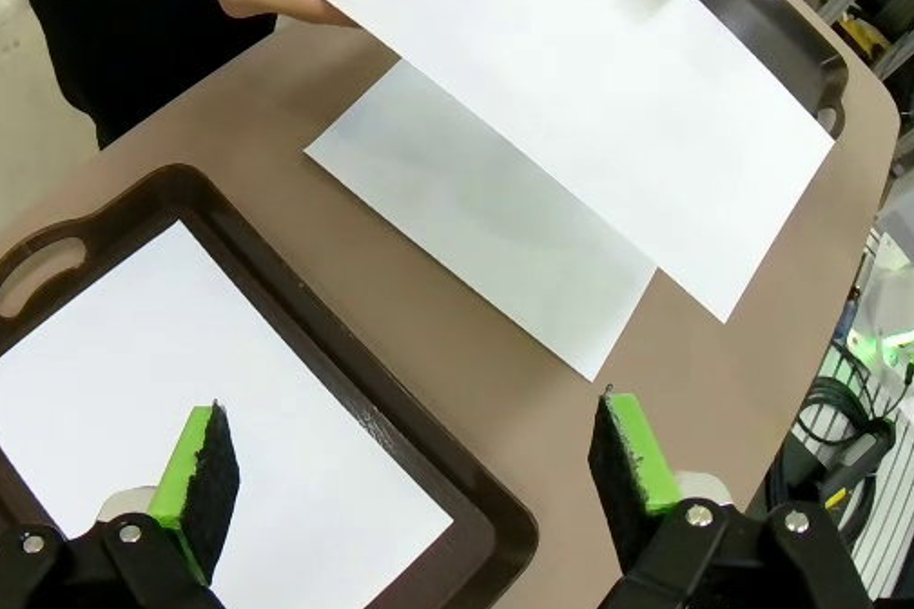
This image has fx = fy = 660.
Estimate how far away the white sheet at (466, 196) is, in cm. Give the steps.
Real size ≈ 29.2 cm
Opposite edges: (354, 107), (624, 321)
Apparent size = √((624 - 354)² + (321 - 107)²) = 345 px
Depth = focal length × real size / apparent size = 660 × 29.2 / 345 = 55.9 cm
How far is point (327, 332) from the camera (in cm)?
45.9
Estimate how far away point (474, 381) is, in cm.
47.8
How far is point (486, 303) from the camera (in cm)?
50.6
